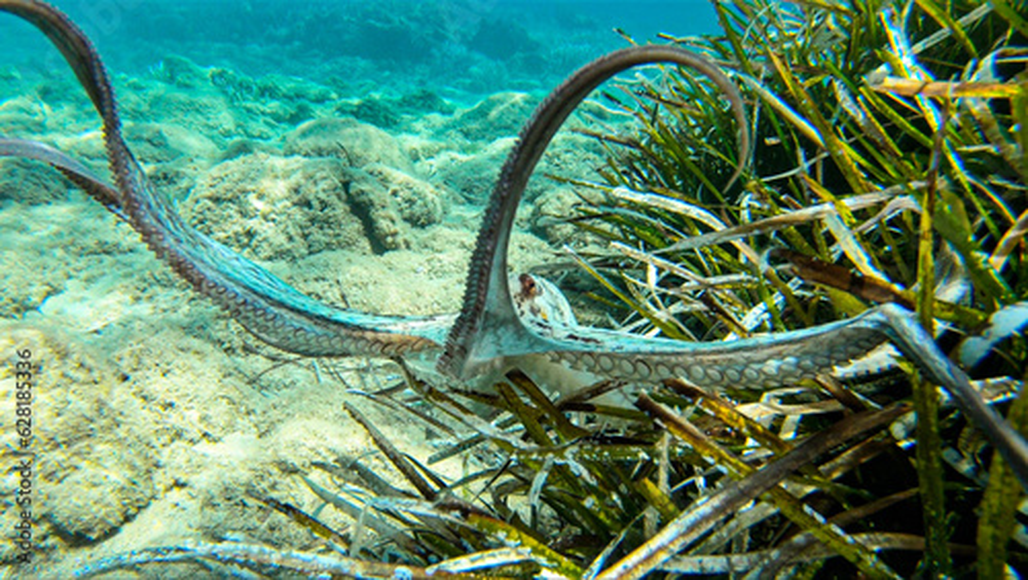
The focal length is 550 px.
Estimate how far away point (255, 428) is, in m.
0.766
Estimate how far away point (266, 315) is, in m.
0.432
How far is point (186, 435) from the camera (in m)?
0.738
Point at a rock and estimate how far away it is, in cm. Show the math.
Position in the image: (311, 206)
Opposite edges: (184, 204), (445, 206)
Apparent size = √((445 − 184)² + (206 − 204)²) = 261 px
Real size ≈ 60.0 cm
Distance from the camera = focal length × real size ÷ apparent size = 550 × 60.0 ÷ 261 = 126.4 cm
